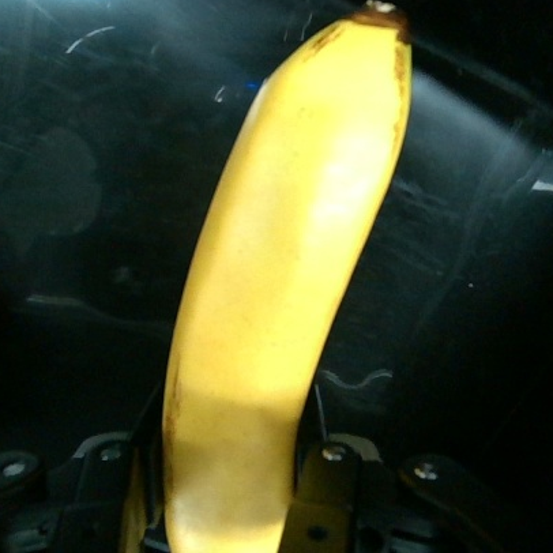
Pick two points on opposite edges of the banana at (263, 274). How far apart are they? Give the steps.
Actual size: about 3.4 cm
Opposite edges: (193, 253), (341, 298)
Size in the image = sqrt((341 - 193)^2 + (298 - 253)^2) = 155 px
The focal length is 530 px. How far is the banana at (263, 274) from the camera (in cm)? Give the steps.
Distance = focal length * actual size / size in the image = 530 * 3.4 / 155 = 11.6 cm
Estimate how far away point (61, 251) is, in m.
0.177
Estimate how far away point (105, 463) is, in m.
0.114
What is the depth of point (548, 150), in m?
0.164
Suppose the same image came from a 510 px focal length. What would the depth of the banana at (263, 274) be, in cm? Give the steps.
Distance = focal length * actual size / size in the image = 510 * 3.4 / 155 = 11.2 cm
